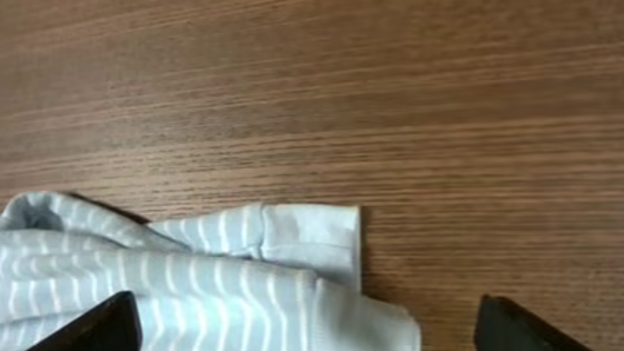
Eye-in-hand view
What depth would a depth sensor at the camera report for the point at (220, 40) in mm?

Roughly 190 millimeters.

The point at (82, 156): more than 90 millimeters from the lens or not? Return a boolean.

true

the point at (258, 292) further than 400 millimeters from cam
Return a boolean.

false

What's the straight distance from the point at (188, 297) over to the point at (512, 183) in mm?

It comes to 129 millimeters.

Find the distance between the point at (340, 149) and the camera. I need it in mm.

Roughly 171 millimeters from the viewpoint.

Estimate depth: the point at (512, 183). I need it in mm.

About 152 millimeters from the camera.

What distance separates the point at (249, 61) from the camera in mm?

Depth: 185 millimeters.

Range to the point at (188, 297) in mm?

Close to 179 millimeters.

